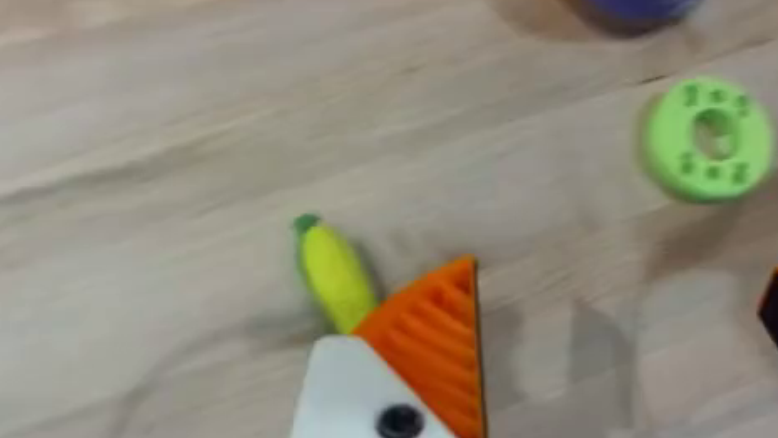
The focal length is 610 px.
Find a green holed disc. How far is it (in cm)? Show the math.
Location: (706, 130)
Edge pixels: (663, 98), (751, 187)
Apparent size = sqrt((751 - 663)^2 + (187 - 98)^2) = 125 px
Physical size ≈ 9.3 cm
Depth = focal length * physical size / apparent size = 610 * 9.3 / 125 = 45.4 cm
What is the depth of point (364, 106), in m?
0.435
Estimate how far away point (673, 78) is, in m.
0.478
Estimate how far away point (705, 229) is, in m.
0.451
